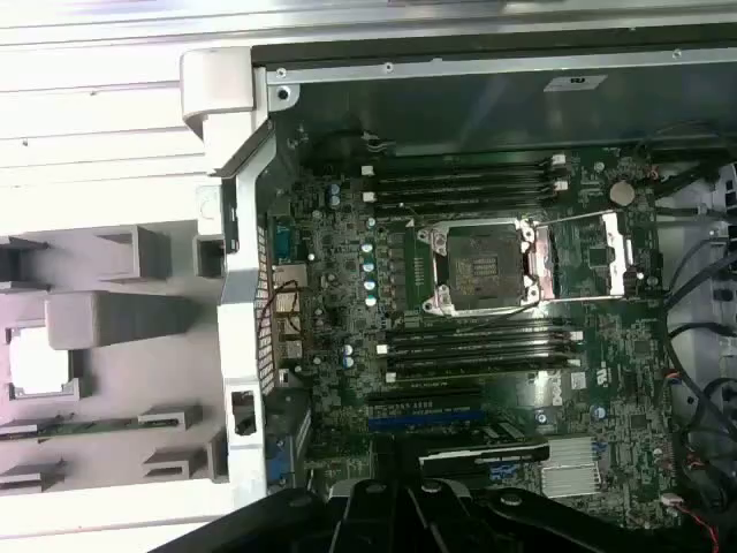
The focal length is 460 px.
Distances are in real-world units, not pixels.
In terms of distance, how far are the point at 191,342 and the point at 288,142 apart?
188 mm

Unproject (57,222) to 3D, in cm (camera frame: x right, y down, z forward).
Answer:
(-25.2, -4.9, 36.7)

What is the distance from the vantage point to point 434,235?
0.36 m

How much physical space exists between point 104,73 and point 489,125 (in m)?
0.31

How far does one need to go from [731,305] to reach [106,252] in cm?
51.1

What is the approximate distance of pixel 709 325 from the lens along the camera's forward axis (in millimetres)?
374

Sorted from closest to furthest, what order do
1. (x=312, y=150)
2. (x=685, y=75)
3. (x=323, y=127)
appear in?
(x=685, y=75)
(x=323, y=127)
(x=312, y=150)

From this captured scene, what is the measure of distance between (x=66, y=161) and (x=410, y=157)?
11.08 inches

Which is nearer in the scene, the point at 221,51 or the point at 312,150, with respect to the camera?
the point at 221,51

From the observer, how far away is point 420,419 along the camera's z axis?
0.36 metres

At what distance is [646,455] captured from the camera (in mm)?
361

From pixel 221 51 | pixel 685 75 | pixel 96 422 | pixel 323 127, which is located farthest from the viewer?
pixel 96 422

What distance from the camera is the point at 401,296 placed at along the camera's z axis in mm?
358

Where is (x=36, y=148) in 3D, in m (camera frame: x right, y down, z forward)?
(-0.271, -0.111, 0.370)

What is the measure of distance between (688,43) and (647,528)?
0.35m

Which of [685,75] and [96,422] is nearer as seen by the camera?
[685,75]

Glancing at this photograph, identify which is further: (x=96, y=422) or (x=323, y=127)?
(x=96, y=422)

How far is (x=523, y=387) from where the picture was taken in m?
0.36

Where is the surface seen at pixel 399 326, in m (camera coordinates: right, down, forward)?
(0.026, 0.034, 0.361)

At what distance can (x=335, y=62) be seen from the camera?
21.4 centimetres

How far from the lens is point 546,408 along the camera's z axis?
0.36 meters

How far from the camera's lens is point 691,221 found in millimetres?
384

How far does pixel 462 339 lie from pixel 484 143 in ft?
0.50
